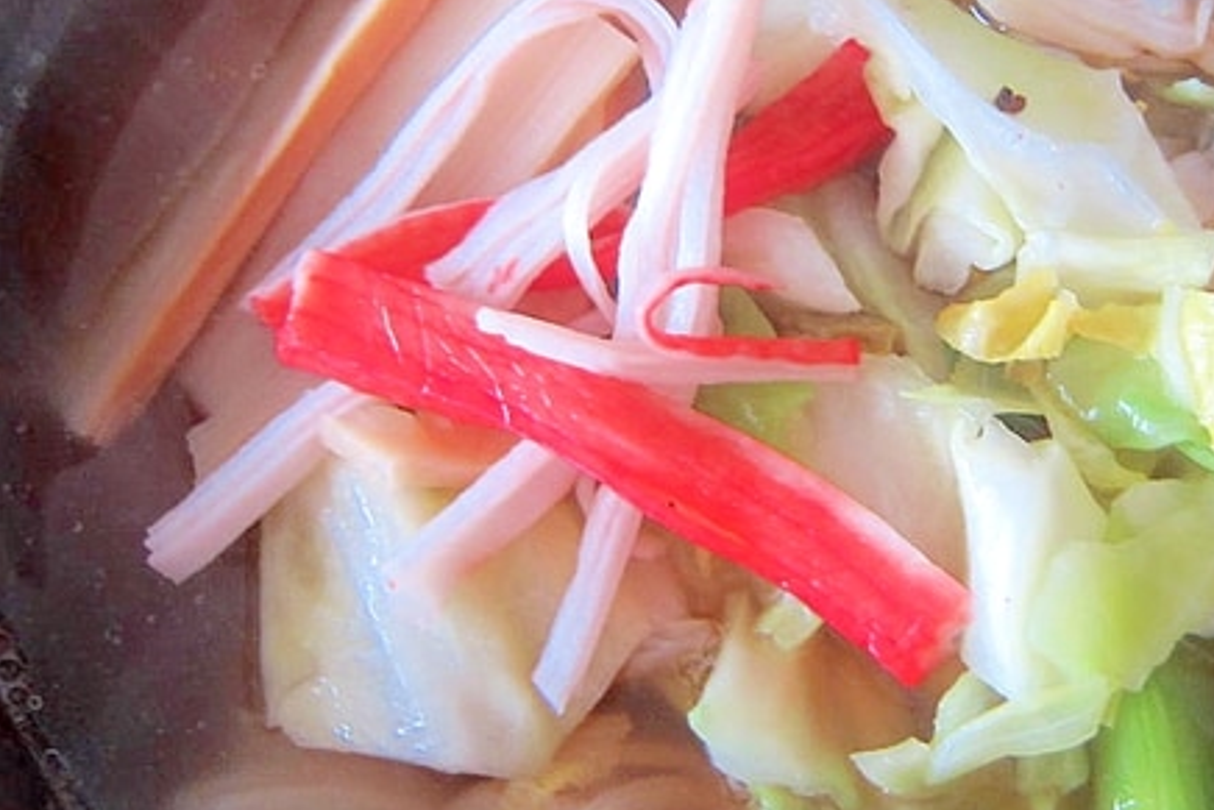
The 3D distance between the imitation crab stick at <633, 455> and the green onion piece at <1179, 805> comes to 63 mm.
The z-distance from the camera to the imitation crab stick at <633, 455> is 287 mm.
